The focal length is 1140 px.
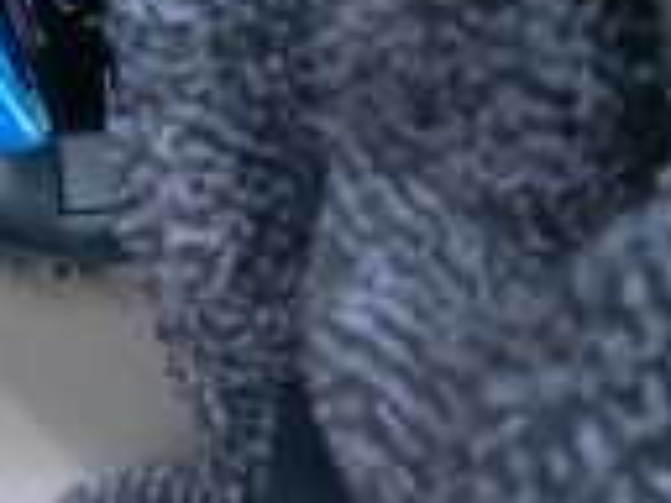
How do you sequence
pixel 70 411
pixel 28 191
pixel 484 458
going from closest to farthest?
pixel 484 458 < pixel 28 191 < pixel 70 411

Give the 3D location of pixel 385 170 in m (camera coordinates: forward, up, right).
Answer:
(0.081, 0.006, 0.004)

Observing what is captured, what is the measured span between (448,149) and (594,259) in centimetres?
1.5

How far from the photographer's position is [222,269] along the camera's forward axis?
91 mm

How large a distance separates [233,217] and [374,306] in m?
0.016

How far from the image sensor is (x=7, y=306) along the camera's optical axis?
5.23 inches

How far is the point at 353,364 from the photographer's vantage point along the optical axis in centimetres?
8.1

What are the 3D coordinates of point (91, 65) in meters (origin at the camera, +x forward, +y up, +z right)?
(0.096, 0.015, -0.020)

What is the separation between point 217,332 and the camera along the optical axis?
0.093 m

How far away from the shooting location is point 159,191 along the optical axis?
91 mm

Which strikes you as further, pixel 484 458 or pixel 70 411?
pixel 70 411

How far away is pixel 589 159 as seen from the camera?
0.248ft

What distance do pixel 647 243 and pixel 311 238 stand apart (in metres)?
0.032

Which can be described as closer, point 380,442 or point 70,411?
point 380,442

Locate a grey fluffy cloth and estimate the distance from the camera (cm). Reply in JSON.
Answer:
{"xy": [553, 149], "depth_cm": 7.6}

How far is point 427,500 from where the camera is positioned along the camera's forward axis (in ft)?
0.245

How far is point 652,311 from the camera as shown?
6.4 cm

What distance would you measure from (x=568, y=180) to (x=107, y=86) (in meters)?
0.041
